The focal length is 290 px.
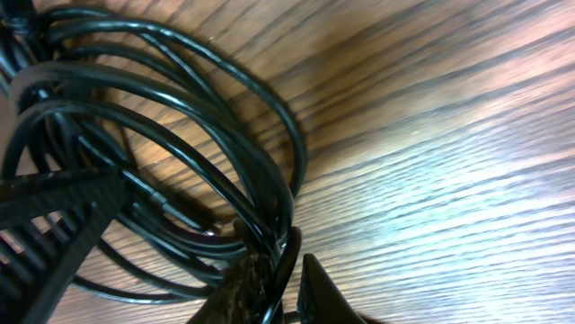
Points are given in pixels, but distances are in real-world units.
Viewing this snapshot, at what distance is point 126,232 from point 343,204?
0.390ft

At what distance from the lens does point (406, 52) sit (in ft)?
0.291

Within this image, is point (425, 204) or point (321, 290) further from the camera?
point (425, 204)

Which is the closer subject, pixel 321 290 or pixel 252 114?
pixel 321 290

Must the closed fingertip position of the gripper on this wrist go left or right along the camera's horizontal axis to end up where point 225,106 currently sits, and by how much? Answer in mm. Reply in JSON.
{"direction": "left", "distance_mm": 22}

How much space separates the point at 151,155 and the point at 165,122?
19 mm

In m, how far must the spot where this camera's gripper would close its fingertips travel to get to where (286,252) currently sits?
0.010

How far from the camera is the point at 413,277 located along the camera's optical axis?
0.410ft

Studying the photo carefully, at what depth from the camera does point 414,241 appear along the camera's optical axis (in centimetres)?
11.7

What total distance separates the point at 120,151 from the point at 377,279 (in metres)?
0.128

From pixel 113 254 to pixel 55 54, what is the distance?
0.348 ft

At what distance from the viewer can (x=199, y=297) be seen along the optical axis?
6.10 inches

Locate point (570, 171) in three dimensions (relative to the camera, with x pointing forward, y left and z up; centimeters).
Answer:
(9.2, -9.1, -0.3)

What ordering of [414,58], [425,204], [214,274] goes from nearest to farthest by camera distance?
[414,58] < [425,204] < [214,274]

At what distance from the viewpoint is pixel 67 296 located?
0.206m

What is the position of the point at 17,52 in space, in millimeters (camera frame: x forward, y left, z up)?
(111, 103, 42)

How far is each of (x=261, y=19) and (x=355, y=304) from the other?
0.131m

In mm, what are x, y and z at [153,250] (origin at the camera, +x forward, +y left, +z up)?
(158, 72, -49)

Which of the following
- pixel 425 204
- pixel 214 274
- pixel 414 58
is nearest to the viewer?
pixel 414 58

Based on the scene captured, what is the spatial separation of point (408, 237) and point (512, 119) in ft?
0.182

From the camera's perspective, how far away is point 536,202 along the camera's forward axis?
9.9 cm

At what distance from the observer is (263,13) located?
93 mm

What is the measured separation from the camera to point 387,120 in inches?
3.89

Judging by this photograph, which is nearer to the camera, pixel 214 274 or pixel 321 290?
pixel 321 290

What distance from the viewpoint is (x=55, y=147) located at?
0.125 metres

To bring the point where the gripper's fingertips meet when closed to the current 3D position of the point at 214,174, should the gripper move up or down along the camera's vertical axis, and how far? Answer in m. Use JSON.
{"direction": "up", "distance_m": 0.030}

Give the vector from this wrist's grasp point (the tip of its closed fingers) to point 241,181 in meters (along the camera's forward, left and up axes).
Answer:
(0.019, 0.017, 0.027)
